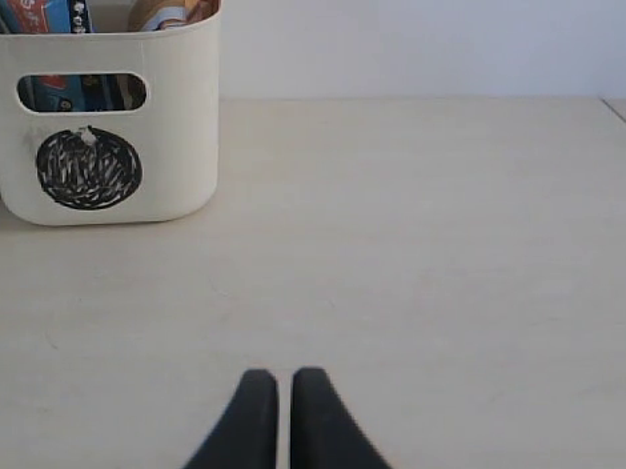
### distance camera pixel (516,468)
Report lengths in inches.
12.7 inches

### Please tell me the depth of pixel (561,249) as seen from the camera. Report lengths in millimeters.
472 millimeters

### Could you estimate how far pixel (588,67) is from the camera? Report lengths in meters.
0.671 meters

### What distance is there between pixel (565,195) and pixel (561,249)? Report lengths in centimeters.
7.9 centimeters

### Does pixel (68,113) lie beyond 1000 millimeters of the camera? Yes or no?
No

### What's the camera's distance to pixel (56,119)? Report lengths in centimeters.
41.1 centimeters

